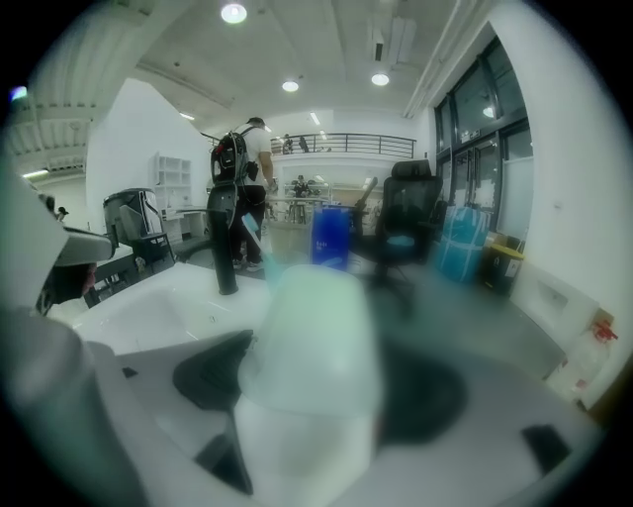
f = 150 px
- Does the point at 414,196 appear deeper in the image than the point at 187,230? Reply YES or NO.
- NO.
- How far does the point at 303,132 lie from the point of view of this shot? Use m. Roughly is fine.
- 4.9 m.
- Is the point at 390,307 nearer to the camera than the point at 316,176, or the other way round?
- The point at 390,307.
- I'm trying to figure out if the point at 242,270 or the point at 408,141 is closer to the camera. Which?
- The point at 242,270.
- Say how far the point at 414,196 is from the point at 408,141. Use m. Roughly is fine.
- 5.3 m.
